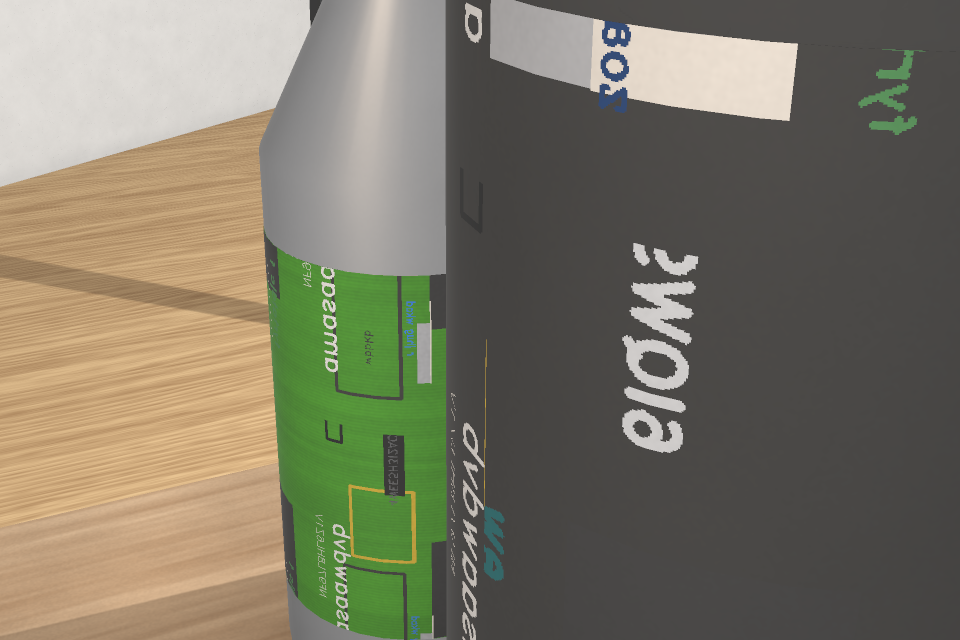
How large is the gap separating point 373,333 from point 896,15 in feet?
0.453

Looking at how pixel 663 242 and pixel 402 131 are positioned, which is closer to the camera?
pixel 663 242

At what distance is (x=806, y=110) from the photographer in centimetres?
10.6

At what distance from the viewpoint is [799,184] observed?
0.108 metres

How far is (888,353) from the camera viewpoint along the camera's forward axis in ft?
0.370

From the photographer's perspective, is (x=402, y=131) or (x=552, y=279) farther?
(x=402, y=131)

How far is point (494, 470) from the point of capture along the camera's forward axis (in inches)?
5.63

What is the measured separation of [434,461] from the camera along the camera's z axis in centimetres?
23.7

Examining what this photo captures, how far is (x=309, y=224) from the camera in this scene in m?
0.223

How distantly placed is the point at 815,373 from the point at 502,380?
0.036 m

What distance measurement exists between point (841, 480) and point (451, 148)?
0.180ft

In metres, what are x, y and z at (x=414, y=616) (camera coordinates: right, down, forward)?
(-0.013, 0.058, 0.251)

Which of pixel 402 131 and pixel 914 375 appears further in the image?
pixel 402 131

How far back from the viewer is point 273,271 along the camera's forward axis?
0.237 m

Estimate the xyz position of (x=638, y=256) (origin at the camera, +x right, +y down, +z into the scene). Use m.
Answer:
(0.015, -0.006, 0.118)

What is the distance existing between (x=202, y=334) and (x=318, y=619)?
228.1cm

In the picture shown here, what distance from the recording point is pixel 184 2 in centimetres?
360.6

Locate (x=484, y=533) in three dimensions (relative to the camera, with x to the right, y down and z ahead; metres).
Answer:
(0.001, 0.025, 0.148)

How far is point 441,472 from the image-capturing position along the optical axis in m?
0.238

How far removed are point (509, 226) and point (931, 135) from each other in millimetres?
42

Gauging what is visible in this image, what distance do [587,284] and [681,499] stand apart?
23 millimetres
